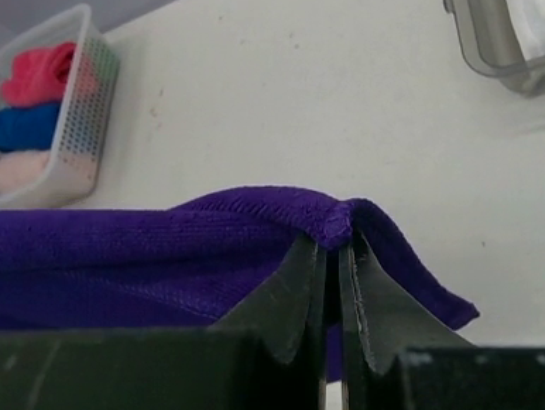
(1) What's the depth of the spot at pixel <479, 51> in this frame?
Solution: About 49 centimeters from the camera.
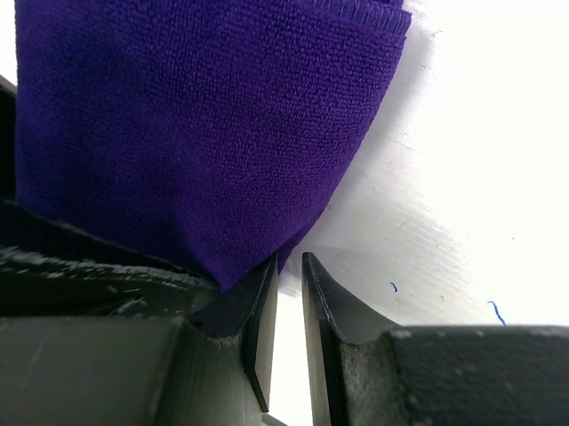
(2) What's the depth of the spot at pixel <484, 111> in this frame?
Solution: About 11 centimeters from the camera.
